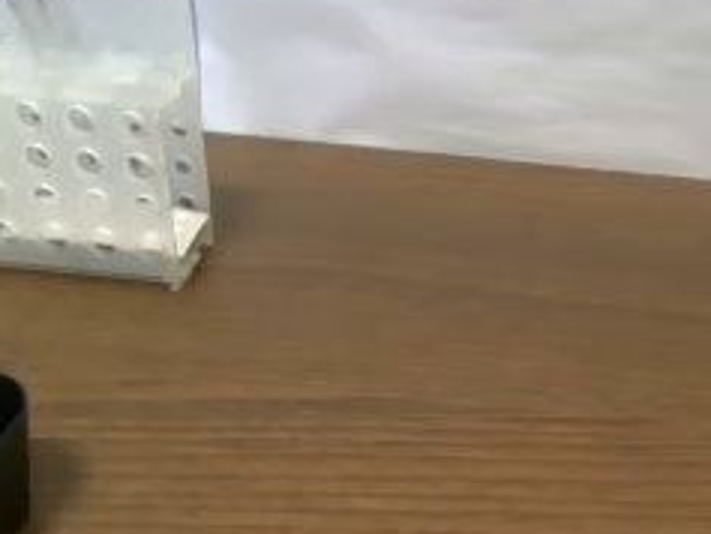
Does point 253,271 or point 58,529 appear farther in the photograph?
point 253,271

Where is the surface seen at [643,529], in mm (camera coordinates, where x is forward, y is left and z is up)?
(337, -103, -95)

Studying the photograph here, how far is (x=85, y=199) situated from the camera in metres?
0.480

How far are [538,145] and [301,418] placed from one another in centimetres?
28.9

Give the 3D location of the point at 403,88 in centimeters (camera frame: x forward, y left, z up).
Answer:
(62.1, -3.2, 10.8)

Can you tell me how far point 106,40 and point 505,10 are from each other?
239 millimetres

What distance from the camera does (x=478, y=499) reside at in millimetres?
355

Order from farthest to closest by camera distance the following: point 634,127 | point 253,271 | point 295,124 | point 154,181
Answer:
point 295,124 → point 634,127 → point 253,271 → point 154,181

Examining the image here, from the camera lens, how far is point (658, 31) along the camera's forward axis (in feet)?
1.867

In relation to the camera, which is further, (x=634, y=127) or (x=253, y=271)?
(x=634, y=127)

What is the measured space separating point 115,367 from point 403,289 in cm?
13.5

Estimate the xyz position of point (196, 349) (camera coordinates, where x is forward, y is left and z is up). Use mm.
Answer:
(448, 66, -37)

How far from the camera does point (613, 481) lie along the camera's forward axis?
360 millimetres

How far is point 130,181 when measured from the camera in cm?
47.1

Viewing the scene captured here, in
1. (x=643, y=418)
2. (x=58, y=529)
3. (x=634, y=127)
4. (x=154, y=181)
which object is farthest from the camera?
(x=634, y=127)

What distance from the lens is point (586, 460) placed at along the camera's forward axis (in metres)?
0.372

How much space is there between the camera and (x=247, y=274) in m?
0.503

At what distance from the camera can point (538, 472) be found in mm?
366

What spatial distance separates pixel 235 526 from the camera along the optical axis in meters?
0.349

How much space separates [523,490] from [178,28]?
390mm

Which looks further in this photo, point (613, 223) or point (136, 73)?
point (613, 223)

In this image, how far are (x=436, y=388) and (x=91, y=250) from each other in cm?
17.8

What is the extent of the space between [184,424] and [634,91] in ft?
1.130
